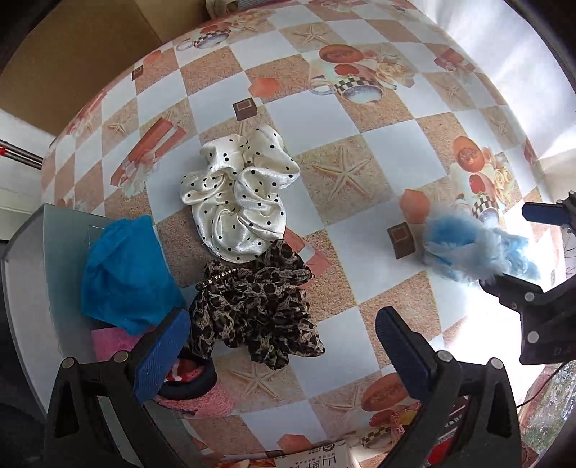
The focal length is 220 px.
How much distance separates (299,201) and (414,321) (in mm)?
136

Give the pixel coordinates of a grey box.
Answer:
(47, 252)

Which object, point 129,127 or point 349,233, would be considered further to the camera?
point 129,127

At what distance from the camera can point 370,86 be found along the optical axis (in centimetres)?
16.6

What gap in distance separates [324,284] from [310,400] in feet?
0.34

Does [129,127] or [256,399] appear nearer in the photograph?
[256,399]

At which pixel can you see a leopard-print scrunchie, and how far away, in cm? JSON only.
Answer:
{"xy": [257, 306], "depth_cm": 14.0}

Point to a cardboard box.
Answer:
[72, 58]

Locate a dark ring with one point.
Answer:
[191,385]

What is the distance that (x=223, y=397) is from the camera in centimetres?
14.4

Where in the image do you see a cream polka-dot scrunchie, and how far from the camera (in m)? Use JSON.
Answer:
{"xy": [239, 196], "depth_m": 0.140}

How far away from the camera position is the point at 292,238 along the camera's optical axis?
0.16 meters

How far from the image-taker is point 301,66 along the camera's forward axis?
0.17 m

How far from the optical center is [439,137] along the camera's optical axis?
0.516 ft

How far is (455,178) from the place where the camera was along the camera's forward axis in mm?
154

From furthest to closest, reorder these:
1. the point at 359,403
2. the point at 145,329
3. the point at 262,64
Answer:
1. the point at 262,64
2. the point at 359,403
3. the point at 145,329

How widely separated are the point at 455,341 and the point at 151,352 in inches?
9.07

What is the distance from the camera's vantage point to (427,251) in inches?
5.79

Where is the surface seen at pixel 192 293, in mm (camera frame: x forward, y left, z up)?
(168, 74, -39)

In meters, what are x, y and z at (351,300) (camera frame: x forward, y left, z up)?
(0.157, -0.051, -0.041)

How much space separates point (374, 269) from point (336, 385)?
0.10 m

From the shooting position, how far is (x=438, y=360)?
60 mm
